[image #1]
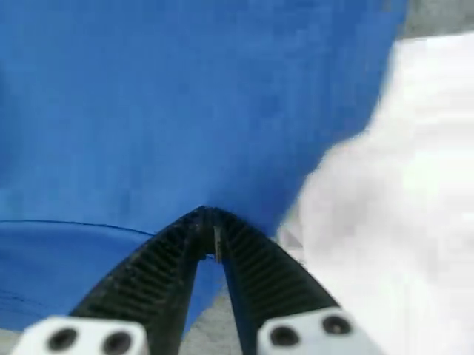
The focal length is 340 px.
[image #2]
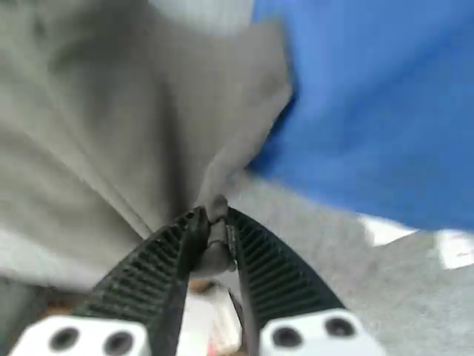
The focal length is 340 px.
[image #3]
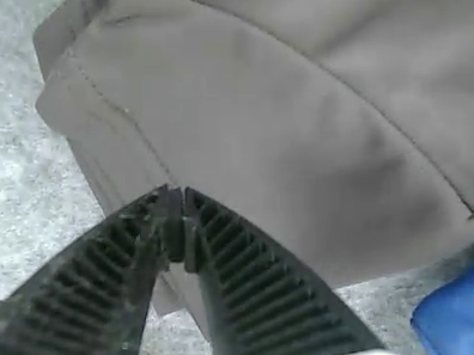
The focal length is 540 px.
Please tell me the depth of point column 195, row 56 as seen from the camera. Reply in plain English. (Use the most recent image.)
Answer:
Roughly 6.1 inches from the viewpoint.
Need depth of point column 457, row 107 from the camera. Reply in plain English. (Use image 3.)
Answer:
Depth: 6.3 inches.
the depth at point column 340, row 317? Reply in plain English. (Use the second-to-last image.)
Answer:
Looks like 3.1 inches.
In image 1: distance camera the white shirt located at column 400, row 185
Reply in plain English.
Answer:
I'd estimate 5.2 inches.
